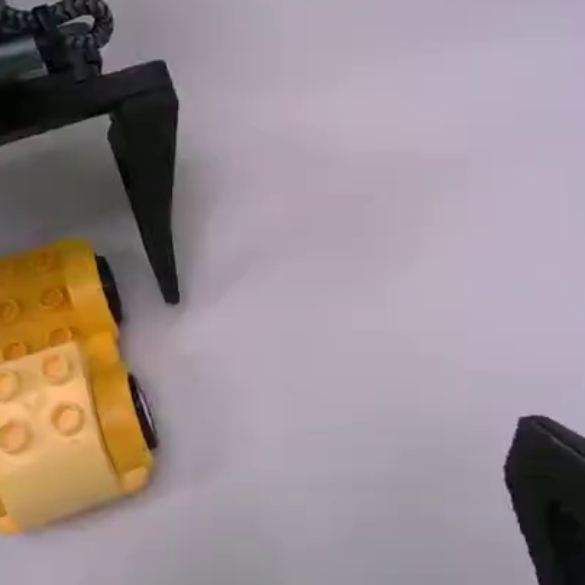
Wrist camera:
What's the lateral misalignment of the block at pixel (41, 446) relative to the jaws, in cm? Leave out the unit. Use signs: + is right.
-5.9
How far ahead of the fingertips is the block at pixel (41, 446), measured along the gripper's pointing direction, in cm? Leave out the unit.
5.3
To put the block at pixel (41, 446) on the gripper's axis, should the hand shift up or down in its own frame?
down
